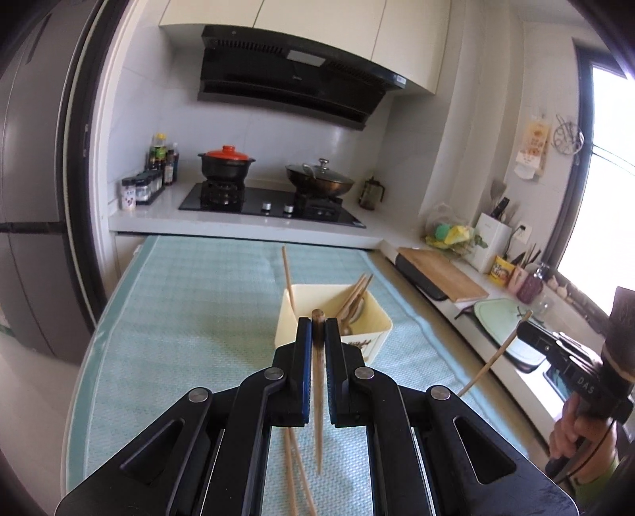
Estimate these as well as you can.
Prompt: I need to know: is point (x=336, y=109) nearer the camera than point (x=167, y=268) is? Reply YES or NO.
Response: NO.

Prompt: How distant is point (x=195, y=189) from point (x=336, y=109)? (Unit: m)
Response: 0.805 m.

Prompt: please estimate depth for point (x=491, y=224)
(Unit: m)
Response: 0.872 m.

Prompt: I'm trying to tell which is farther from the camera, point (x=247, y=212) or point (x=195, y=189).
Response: Point (x=195, y=189).

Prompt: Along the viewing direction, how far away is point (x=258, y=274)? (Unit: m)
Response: 0.649 m.

